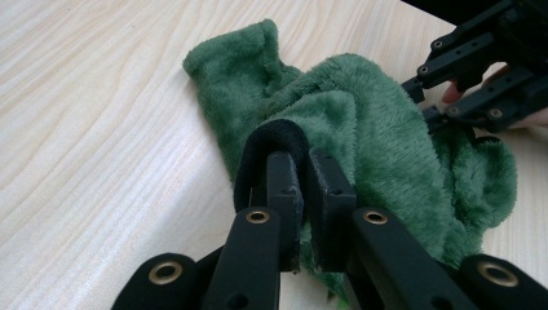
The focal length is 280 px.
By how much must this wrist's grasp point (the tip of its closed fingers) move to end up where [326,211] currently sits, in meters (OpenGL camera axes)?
(0.005, -0.008, 0.036)

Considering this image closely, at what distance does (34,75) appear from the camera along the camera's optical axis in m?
0.19

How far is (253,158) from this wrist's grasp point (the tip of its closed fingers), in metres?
0.02

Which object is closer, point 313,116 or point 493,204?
point 313,116

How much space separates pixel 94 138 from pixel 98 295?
95 millimetres

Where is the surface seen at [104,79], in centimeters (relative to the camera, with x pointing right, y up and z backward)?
(-12.4, 5.5, -20.3)

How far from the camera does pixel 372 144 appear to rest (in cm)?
13.3

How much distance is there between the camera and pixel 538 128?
272 millimetres

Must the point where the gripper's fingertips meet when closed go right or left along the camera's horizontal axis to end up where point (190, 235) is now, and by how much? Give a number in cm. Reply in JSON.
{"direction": "left", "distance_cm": 5.9}

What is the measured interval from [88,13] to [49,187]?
5.98 inches

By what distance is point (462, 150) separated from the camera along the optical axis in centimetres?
20.5

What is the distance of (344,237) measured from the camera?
0.08m

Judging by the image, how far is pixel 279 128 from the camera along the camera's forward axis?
4.18 inches

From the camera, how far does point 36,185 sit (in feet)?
0.53

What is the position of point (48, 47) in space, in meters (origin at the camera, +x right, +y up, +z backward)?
(-0.167, 0.080, -0.206)

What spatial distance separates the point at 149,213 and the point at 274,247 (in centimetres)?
13.0

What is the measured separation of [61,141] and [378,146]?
0.621 ft

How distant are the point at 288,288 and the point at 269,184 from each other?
0.11 m

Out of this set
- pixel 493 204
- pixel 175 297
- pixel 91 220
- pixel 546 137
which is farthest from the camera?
pixel 546 137

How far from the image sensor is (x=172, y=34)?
235 millimetres

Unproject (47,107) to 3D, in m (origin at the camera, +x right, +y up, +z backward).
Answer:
(-0.151, 0.031, -0.185)

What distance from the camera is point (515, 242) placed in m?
0.21

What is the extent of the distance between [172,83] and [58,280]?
142 millimetres

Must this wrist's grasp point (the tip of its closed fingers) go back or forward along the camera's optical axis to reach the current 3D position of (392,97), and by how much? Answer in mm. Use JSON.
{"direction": "forward", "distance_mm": 22}

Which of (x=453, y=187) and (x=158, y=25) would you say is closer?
(x=453, y=187)

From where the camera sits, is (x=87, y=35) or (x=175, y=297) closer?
(x=175, y=297)

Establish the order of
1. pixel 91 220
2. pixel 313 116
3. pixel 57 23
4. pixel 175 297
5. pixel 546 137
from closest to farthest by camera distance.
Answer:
pixel 175 297 < pixel 313 116 < pixel 91 220 < pixel 57 23 < pixel 546 137
